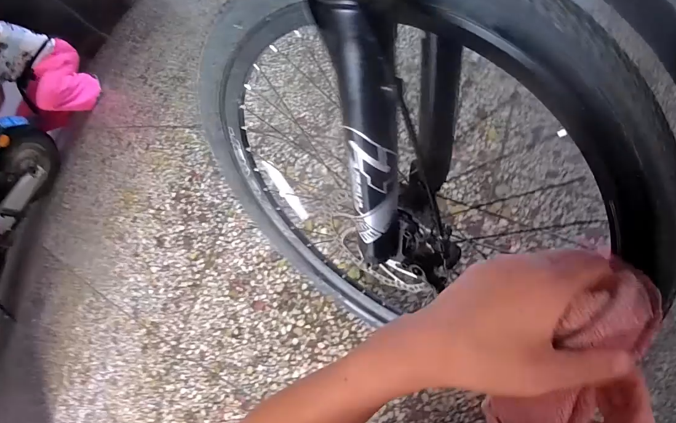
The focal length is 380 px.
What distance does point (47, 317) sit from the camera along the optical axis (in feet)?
3.910

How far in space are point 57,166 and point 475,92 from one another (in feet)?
5.908

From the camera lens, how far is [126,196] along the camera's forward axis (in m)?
1.179

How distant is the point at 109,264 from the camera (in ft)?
3.563

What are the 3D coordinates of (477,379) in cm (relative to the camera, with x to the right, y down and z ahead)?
(7.0, 8.0, 16.5)

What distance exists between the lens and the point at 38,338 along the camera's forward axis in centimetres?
113.4

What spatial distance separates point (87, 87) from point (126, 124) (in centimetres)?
53.6

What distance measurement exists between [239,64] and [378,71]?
22.7 cm

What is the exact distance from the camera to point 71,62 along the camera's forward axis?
142.8 cm

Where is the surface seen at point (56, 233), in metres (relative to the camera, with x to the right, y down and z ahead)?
(-1.248, 0.031, 1.354)

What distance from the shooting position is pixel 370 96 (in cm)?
22.5

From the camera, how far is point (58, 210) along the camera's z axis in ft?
4.540

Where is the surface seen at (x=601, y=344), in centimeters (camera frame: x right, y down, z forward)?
(14.1, 6.2, 15.6)

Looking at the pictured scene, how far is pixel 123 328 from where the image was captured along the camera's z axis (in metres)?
0.968

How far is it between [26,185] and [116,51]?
88.9 centimetres

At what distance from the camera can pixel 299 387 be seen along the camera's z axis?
0.239 meters
